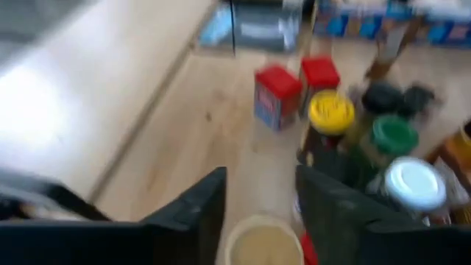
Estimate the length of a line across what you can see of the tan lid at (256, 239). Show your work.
True size ≈ 5.5 cm
Edges: (227, 239), (298, 239)
Size in the image = 298 - 227 = 71 px
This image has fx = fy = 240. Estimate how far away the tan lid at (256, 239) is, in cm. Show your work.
Depth = focal length * true size / size in the image = 240 * 5.5 / 71 = 18.6 cm
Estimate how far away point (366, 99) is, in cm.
29.1
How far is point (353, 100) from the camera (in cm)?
36.9
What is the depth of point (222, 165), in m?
0.352
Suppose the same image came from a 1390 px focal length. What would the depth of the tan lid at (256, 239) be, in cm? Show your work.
Depth = focal length * true size / size in the image = 1390 * 5.5 / 71 = 107.7 cm
